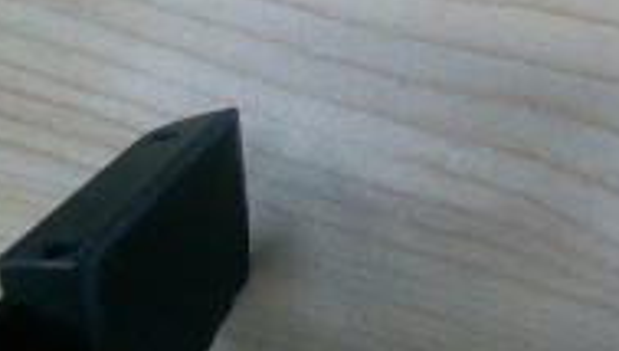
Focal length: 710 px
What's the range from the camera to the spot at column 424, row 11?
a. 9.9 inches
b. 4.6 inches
b
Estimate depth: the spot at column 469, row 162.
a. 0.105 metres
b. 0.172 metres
a
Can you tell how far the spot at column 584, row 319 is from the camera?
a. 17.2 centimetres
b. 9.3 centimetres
b
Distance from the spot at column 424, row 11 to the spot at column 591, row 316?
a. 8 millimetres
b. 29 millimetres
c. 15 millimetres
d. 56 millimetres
d
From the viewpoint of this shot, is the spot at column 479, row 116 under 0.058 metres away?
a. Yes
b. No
b
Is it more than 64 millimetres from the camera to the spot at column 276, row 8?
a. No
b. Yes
b
